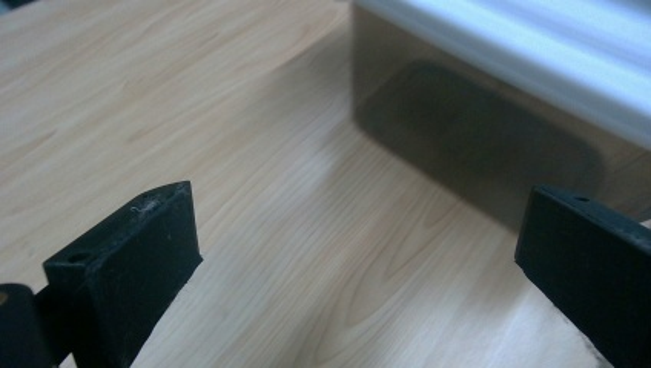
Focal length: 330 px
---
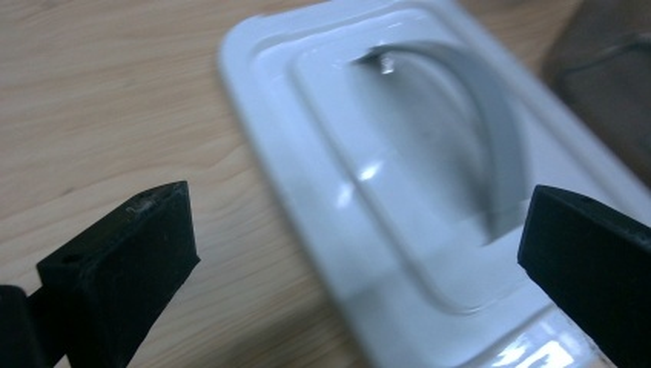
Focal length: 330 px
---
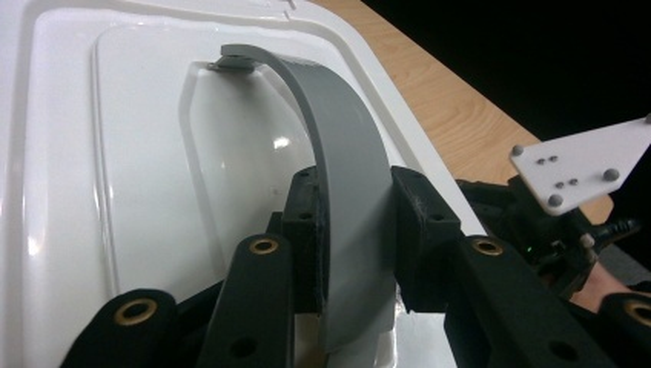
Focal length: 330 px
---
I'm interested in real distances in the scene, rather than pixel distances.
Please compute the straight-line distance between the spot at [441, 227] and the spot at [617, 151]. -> About 19.2 cm
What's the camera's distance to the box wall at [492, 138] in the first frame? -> About 28.4 cm
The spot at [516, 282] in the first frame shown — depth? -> About 22.1 cm
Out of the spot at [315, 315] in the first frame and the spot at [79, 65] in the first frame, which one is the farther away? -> The spot at [79, 65] in the first frame
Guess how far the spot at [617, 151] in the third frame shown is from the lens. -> About 19.4 cm
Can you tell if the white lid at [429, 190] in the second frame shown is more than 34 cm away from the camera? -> No
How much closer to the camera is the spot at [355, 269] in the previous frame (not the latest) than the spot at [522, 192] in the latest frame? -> 8.2 cm
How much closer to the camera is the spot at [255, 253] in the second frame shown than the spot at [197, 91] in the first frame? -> 15.4 cm
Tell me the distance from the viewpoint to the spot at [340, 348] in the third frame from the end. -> About 19.8 cm
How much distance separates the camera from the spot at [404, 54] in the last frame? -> About 57.5 cm
